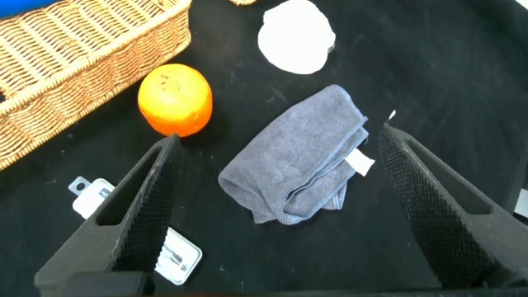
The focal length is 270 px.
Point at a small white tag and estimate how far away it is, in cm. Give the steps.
Position in the image: (358, 160)
Edge pixels: (349, 155), (368, 168)
Span in the image = √((368 - 349)² + (168 - 155)²) = 23 px
Physical span ≈ 2.7 cm
Distance from the camera = focal length · physical span / span in the image = 270 · 2.7 / 23 = 31.7 cm
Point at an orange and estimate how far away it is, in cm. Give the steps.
Position in the image: (175, 96)
Edge pixels: (138, 100), (211, 100)
Span in the image = 211 - 138 = 73 px
Physical span ≈ 6.7 cm
Distance from the camera = focal length · physical span / span in the image = 270 · 6.7 / 73 = 24.8 cm
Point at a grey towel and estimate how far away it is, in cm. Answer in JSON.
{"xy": [285, 176], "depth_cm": 26.8}
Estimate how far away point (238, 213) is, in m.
0.275
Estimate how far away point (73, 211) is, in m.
0.245
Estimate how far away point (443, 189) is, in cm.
8.3
